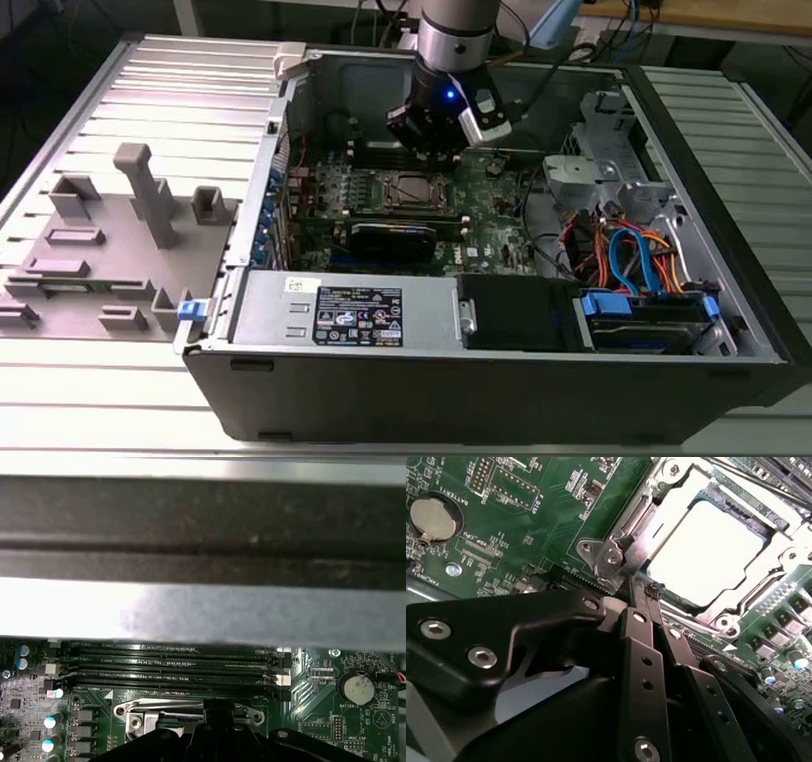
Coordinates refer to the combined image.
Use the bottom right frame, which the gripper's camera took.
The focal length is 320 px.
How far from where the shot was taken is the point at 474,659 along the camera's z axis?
0.069 metres

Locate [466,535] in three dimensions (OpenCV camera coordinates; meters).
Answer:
(-0.068, -0.035, 0.156)

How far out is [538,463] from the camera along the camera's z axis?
136 millimetres

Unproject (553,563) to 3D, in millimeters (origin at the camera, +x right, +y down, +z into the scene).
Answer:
(-27, -23, 162)

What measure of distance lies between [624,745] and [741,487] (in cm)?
12.0

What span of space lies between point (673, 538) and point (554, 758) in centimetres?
10.9

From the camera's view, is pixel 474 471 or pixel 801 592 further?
pixel 801 592

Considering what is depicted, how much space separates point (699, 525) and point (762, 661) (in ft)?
0.336

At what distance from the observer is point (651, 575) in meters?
0.155

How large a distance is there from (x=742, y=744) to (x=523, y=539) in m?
0.127

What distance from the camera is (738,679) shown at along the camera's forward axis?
0.113 meters

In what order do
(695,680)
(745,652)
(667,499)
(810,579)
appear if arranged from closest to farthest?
(695,680) → (667,499) → (810,579) → (745,652)

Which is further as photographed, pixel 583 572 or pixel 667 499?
pixel 583 572

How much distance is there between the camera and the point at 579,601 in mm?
109

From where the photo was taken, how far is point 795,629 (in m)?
0.171

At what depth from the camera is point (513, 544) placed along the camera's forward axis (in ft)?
0.517

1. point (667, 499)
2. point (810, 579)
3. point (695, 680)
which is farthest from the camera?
point (810, 579)

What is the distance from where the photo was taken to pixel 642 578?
163mm

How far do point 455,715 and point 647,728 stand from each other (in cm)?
4.0

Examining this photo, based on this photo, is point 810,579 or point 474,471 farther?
point 810,579

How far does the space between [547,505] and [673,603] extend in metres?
0.079

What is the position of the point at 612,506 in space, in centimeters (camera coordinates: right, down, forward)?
(0.2, -4.6, 14.5)

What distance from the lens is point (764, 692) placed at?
7.98 inches
